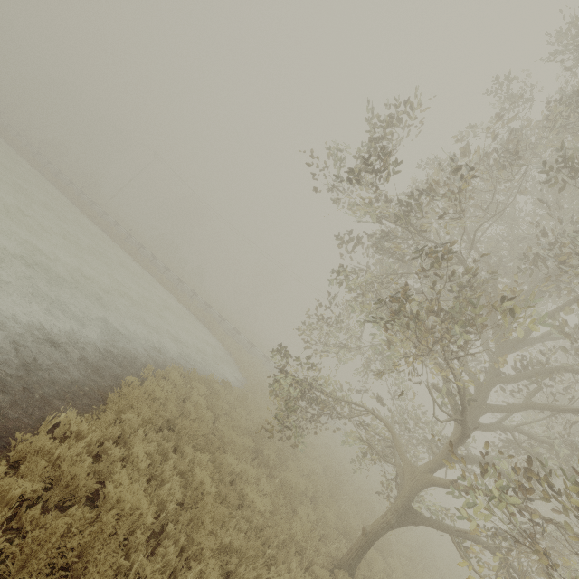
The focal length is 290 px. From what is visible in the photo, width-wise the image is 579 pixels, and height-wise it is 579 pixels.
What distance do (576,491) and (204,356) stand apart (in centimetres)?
1573

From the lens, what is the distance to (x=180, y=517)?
5105 millimetres

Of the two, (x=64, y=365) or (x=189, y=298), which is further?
(x=189, y=298)

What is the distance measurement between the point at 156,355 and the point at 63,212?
19930 mm

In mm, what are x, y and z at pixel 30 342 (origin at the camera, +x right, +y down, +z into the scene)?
(-6103, 1246, 6816)

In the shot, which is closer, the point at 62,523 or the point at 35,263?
the point at 62,523

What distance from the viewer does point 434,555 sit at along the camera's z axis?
14.0 m

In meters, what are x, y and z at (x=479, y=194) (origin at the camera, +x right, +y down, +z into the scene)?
(7.15, -3.55, 10.87)

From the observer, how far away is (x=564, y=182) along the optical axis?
5.60 m

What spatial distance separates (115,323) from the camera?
37.7 ft

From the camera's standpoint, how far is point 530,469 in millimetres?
4566

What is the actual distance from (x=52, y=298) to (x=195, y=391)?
5.65 m

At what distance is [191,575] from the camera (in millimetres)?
4312

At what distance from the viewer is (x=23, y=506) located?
368cm

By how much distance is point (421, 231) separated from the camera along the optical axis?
6.59 m

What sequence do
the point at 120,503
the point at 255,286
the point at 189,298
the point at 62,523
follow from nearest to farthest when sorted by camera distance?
the point at 62,523 → the point at 120,503 → the point at 189,298 → the point at 255,286

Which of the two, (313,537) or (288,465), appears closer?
(313,537)

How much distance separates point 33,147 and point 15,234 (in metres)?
32.5

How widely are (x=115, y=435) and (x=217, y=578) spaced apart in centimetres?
314

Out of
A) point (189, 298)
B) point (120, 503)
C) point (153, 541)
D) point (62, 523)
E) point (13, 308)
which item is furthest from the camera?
point (189, 298)

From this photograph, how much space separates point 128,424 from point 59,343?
3.31 metres

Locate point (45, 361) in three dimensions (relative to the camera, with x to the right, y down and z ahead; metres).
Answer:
(-5.57, 1.64, 6.61)

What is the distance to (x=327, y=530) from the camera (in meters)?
8.78
